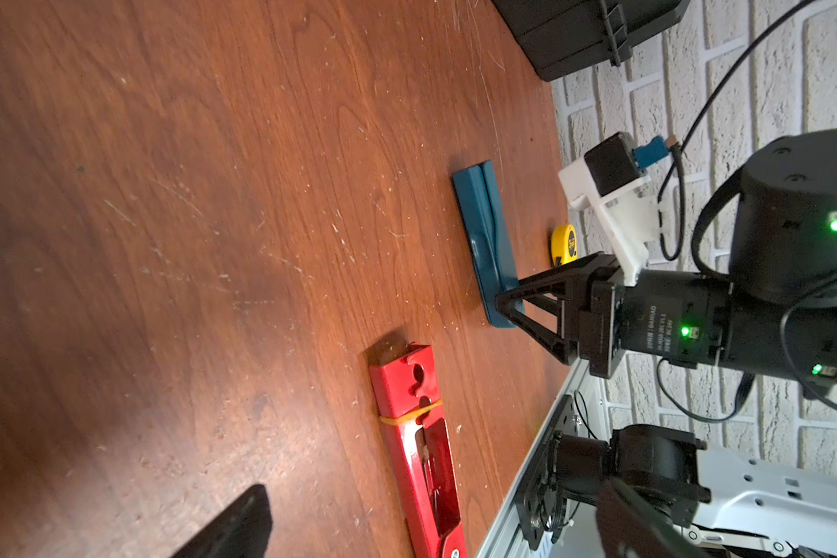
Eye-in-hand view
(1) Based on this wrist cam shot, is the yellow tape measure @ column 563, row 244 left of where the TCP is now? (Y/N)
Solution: N
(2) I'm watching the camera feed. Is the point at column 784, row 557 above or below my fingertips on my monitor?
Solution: In the photo, the point at column 784, row 557 is below the fingertips.
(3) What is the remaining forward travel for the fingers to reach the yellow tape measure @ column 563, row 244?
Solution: Close to 0.389 m.
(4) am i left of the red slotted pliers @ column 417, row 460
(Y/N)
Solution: N
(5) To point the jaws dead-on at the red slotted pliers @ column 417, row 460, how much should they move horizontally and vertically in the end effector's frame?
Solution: To center the red slotted pliers @ column 417, row 460 on the tool axis, the gripper moves 0.013 m to the left and 0.088 m down.
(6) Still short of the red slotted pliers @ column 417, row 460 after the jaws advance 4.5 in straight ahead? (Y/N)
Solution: N
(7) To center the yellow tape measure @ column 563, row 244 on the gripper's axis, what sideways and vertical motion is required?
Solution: It's 0.174 m to the right and 0.058 m down.
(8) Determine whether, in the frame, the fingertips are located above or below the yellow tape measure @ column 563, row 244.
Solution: The fingertips appear below the yellow tape measure @ column 563, row 244 in the frame.
